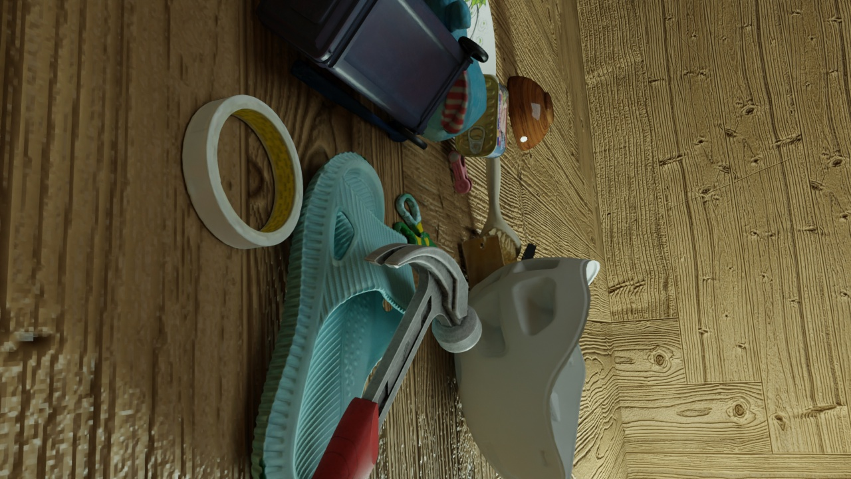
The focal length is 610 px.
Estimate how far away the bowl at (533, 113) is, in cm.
119.4
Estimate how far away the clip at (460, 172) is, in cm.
78.9
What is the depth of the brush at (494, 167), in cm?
82.7
